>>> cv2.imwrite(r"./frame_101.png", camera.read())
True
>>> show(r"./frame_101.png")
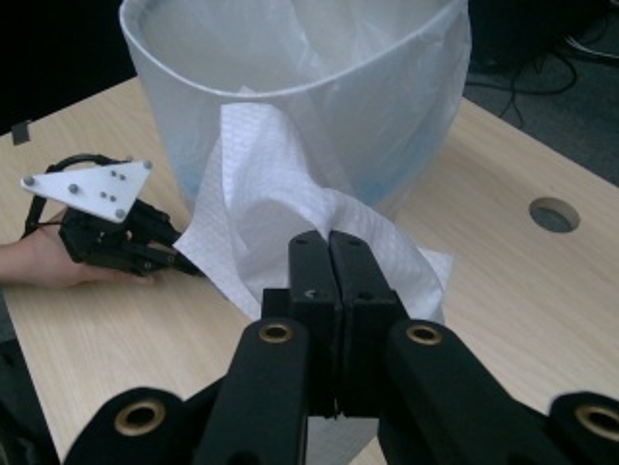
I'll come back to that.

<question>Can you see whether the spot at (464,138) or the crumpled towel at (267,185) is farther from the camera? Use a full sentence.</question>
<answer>Of the spot at (464,138) and the crumpled towel at (267,185), the camera is farther from the spot at (464,138).</answer>
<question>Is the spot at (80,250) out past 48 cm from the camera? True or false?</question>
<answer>false</answer>
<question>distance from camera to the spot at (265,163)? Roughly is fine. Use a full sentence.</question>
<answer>The z-distance from the camera to the spot at (265,163) is 16 cm.</answer>
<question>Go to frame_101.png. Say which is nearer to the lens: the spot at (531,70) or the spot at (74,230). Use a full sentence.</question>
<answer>In the depth comparison of the spot at (531,70) and the spot at (74,230), the closer one is the spot at (74,230).</answer>
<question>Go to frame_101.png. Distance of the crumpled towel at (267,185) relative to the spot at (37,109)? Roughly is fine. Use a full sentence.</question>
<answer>Between the spot at (37,109) and the crumpled towel at (267,185), the distance is 142 cm.</answer>
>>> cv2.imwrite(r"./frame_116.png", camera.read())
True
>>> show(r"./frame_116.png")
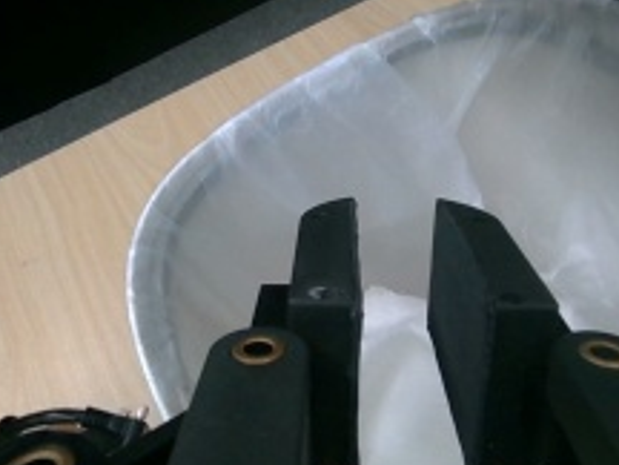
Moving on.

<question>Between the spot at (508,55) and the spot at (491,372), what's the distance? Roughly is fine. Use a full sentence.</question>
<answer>Measured in 3D, the distance from the spot at (508,55) to the spot at (491,372) is 20 cm.</answer>
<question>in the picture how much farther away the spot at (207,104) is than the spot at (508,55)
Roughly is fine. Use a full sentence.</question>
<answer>Along the optical axis, the spot at (207,104) is offset behind the spot at (508,55) by 33 cm.</answer>
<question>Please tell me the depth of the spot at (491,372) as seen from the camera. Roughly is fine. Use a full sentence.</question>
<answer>In camera coordinates, the spot at (491,372) has a depth of 8 cm.</answer>
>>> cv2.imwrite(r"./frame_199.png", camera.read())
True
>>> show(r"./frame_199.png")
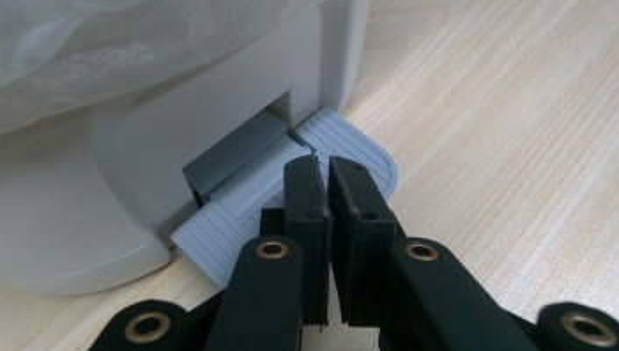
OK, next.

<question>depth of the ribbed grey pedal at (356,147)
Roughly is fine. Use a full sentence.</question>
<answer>The camera is separated from the ribbed grey pedal at (356,147) by 13 cm.</answer>
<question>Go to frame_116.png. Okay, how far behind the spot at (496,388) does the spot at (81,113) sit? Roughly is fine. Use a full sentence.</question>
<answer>Compared with the spot at (496,388), the spot at (81,113) is farther from the lens by 135 cm.</answer>
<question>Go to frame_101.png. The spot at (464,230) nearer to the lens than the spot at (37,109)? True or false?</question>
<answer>true</answer>
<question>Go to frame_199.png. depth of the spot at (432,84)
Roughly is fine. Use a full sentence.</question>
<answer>The camera's distance to the spot at (432,84) comes out to 17 cm.</answer>
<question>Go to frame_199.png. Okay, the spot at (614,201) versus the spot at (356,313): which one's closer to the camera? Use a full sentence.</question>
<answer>When the spot at (614,201) and the spot at (356,313) are compared by distance to the camera, the closer is the spot at (356,313).</answer>
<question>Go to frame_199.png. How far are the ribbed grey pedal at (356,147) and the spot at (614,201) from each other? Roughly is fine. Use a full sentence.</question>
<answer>The actual distance between the ribbed grey pedal at (356,147) and the spot at (614,201) is close to 9 cm.</answer>
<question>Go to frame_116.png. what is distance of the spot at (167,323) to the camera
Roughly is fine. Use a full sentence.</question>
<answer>The spot at (167,323) lies at roughly 19 cm from the camera.</answer>
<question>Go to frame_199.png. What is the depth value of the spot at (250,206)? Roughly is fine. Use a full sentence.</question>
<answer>The distance from the camera to the spot at (250,206) is 12 cm.</answer>
